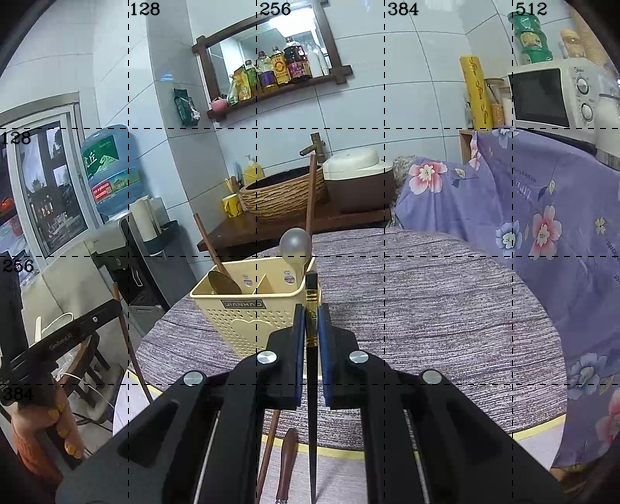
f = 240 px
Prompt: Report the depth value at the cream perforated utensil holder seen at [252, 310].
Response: 0.233 m.

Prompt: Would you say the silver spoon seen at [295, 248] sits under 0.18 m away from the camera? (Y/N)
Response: N.

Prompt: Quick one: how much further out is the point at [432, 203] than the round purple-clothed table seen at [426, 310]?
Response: 0.343 m.

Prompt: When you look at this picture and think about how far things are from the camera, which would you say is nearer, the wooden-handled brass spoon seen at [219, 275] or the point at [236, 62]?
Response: The wooden-handled brass spoon seen at [219, 275].

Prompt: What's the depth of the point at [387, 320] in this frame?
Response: 0.343 m.

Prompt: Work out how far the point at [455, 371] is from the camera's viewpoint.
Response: 0.225 m.

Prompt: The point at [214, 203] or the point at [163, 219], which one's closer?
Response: The point at [163, 219].

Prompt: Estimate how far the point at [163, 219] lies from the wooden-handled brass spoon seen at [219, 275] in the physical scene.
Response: 0.896 m.

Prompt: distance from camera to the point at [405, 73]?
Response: 0.863 m.

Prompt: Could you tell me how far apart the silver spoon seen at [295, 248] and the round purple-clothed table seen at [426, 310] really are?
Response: 0.232 m.

